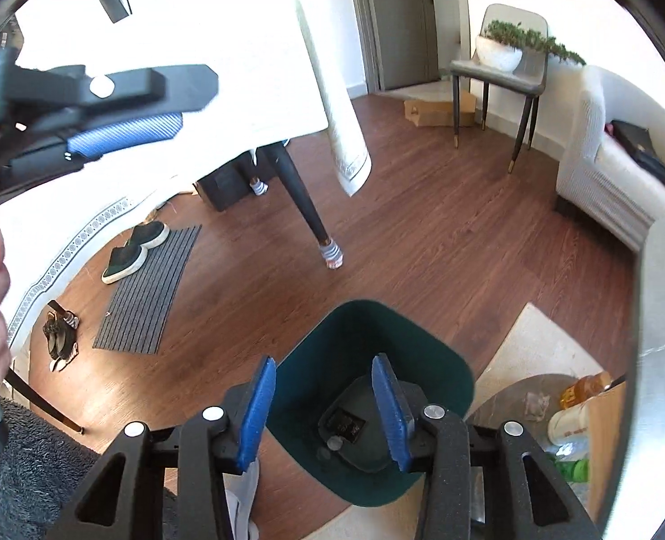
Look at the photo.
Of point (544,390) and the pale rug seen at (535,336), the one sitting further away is the pale rug seen at (535,336).
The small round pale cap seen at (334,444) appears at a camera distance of 18.7 inches.
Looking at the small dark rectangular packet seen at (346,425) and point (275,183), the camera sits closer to the small dark rectangular packet seen at (346,425).
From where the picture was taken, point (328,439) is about 19.2 inches away.
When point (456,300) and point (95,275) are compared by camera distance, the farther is point (95,275).
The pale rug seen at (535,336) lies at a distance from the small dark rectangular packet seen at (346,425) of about 20.5 inches.
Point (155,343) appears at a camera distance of 28.0 inches.
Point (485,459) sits 2.3 inches from the camera.
